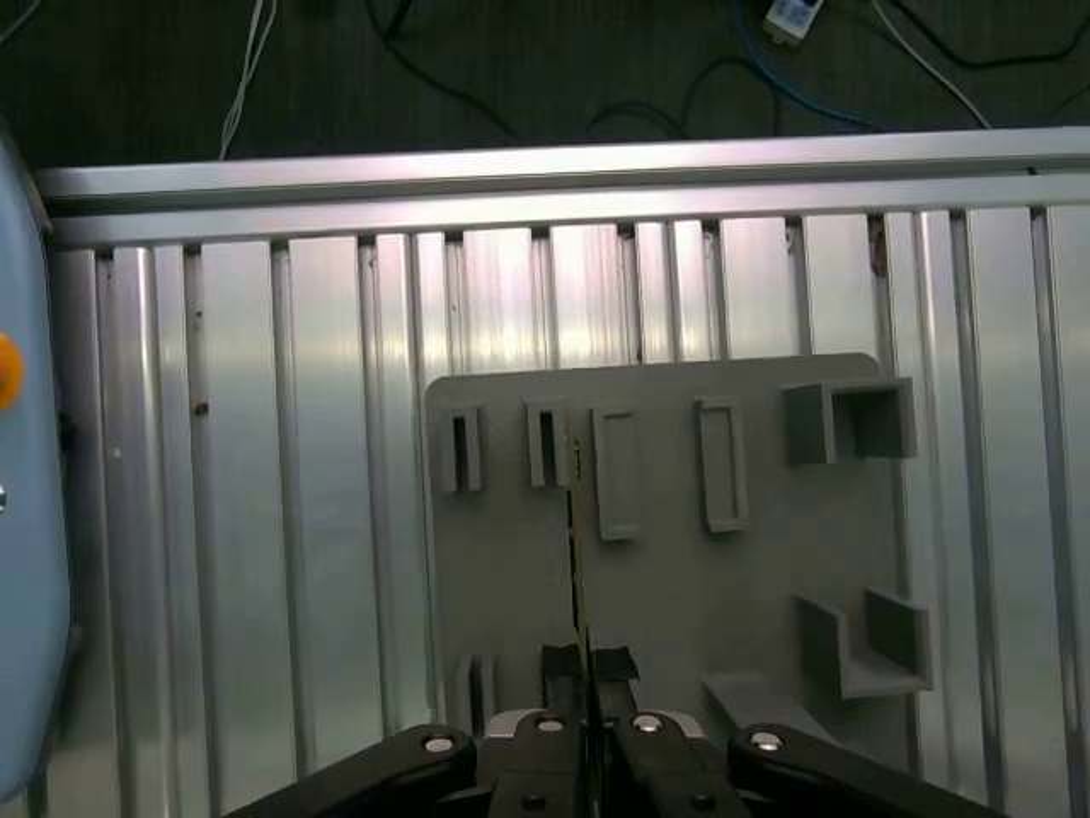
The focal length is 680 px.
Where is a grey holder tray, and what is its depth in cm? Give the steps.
Position in the image: (736, 486)
Edge pixels: (436, 580), (897, 558)
Span in pixels = sqrt((897 - 436)^2 + (580 - 558)^2) = 462 px
Real span ≈ 21.0 cm
Distance = focal length * real span / span in pixels = 680 * 21.0 / 462 = 30.9 cm
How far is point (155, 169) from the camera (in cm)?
30.5
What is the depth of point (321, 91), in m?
1.155
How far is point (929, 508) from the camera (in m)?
0.315
